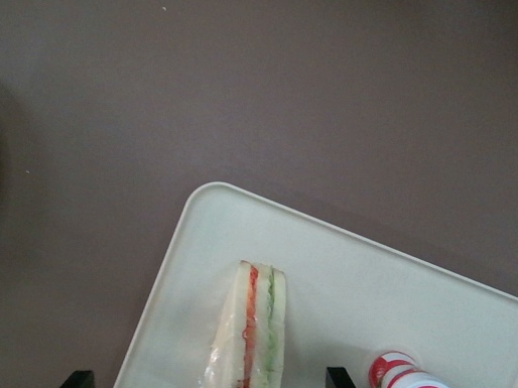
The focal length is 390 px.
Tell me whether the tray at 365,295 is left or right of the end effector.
right
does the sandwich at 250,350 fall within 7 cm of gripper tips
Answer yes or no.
no
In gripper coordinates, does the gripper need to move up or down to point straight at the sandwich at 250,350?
down
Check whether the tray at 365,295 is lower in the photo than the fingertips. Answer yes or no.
no
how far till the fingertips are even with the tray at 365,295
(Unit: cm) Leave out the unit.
21.8
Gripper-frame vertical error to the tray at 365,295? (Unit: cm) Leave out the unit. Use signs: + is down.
4.9
